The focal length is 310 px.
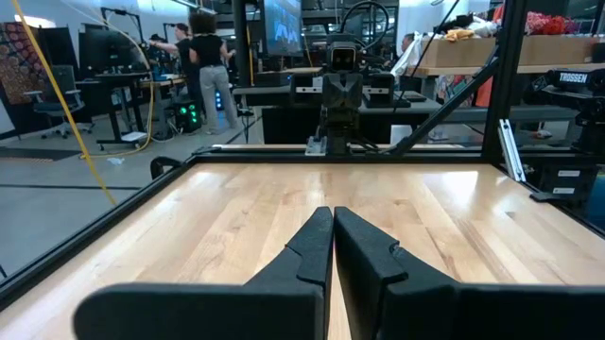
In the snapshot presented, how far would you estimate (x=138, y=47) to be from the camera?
426.3 cm

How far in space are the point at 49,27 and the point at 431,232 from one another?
5969mm

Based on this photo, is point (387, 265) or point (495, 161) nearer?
point (387, 265)

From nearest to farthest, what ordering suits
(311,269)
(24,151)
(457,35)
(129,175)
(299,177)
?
(311,269) → (299,177) → (457,35) → (129,175) → (24,151)

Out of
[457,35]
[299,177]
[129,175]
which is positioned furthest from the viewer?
[129,175]

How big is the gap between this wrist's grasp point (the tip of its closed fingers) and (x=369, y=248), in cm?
3.6

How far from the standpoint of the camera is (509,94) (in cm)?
68.7

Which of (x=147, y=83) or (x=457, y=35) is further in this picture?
(x=147, y=83)

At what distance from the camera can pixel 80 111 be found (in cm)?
481.8

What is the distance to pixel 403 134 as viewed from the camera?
1192mm

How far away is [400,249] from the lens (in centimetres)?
7.1

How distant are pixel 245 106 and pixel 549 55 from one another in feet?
8.016

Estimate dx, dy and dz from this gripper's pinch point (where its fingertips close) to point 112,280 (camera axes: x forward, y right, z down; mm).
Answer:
(284, -259, 121)

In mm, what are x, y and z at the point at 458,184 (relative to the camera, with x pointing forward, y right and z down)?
(648, 325, 24)

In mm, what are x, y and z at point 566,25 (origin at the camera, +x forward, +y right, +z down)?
(2452, 2117, -1195)

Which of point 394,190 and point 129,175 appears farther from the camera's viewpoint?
point 129,175

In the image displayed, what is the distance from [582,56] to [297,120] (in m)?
2.481

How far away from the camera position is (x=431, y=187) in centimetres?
64.1

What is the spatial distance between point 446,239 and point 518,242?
4.03 inches

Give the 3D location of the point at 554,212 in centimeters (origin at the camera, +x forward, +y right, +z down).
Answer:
(53.3, 43.9, 6.8)

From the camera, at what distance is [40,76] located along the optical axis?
4.804 metres

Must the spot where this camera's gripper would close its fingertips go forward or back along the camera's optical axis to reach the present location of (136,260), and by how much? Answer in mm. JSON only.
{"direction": "forward", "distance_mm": 326}

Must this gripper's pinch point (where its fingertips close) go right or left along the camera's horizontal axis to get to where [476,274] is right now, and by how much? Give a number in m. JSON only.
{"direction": "right", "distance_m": 0.208}

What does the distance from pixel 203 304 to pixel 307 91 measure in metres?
0.595

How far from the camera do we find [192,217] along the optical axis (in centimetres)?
55.1

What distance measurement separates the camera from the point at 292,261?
0.220ft

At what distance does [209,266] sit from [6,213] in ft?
10.625
